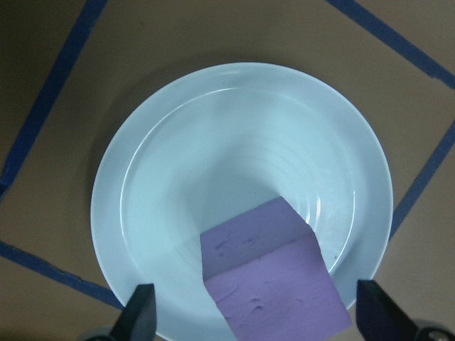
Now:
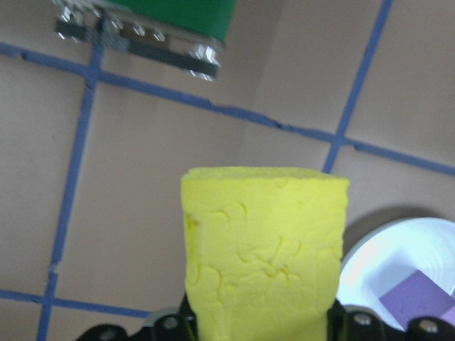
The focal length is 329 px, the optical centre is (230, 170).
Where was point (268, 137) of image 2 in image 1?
out of view
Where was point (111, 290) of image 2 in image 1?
out of view
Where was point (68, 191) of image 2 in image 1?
out of view
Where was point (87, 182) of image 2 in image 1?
out of view
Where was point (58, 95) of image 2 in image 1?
out of view
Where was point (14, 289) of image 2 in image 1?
out of view
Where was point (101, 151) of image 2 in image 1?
out of view
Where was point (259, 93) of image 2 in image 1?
out of view
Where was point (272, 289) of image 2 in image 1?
moved
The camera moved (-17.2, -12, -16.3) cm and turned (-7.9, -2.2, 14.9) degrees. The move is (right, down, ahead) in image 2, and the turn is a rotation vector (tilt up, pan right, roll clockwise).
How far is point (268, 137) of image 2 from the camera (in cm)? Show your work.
In image 1: out of view, so can't triangulate
Estimated depth ≈ 32.6 cm
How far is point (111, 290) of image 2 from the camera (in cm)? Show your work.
In image 1: out of view, so can't triangulate
Estimated depth ≈ 35.5 cm
